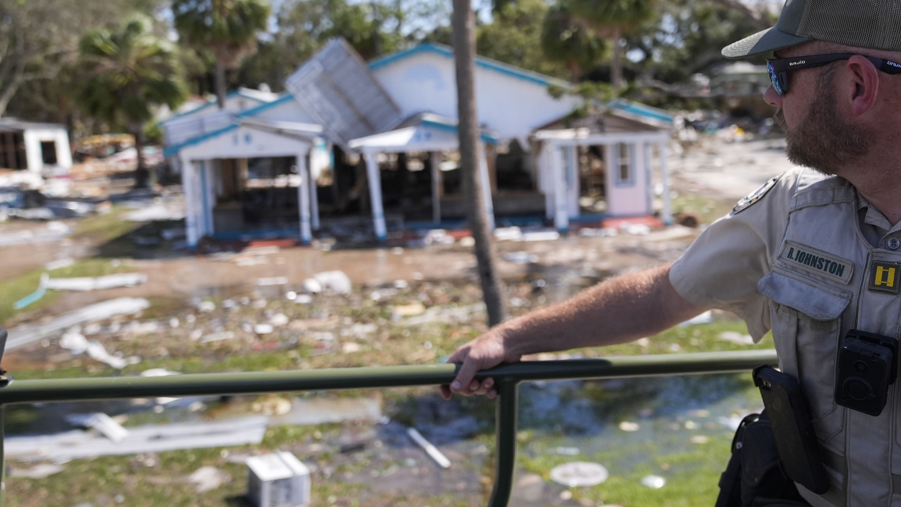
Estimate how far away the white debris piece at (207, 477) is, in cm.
681.6
